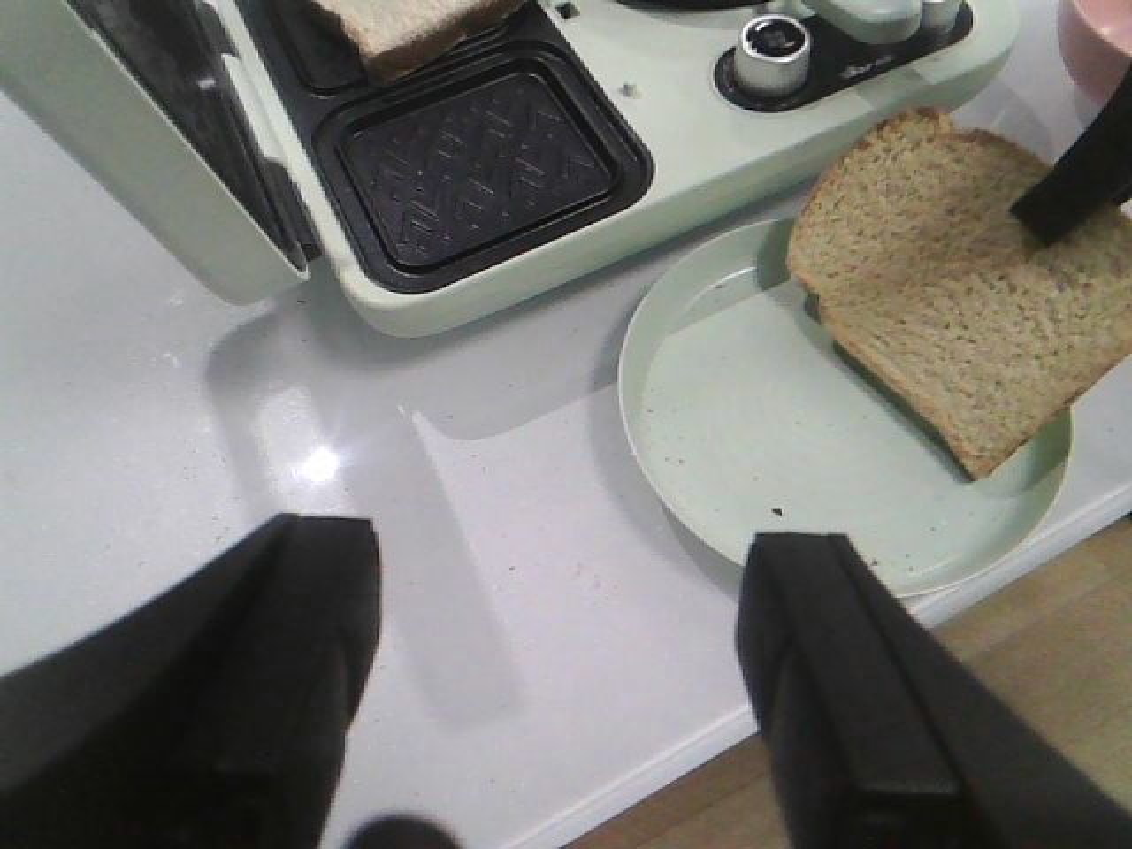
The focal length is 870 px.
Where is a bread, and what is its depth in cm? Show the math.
Location: (987, 326)
Edge pixels: (851, 148), (1088, 386)
Span in pixels = sqrt((1088 - 851)^2 + (386 - 148)^2) = 336 px
True span: about 13.6 cm
Distance = focal length * true span / span in pixels = 870 * 13.6 / 336 = 35.2 cm
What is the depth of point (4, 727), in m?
0.067
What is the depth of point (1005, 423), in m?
0.342
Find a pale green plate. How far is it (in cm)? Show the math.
Location: (756, 434)
Edge pixels: (638, 306), (1000, 557)
Span in pixels = sqrt((1000 - 638)^2 + (557 - 306)^2) = 441 px
True span: about 17.7 cm
Distance = focal length * true span / span in pixels = 870 * 17.7 / 441 = 34.9 cm
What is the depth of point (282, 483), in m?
0.380
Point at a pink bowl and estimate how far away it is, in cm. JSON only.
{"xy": [1102, 66], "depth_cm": 42.1}
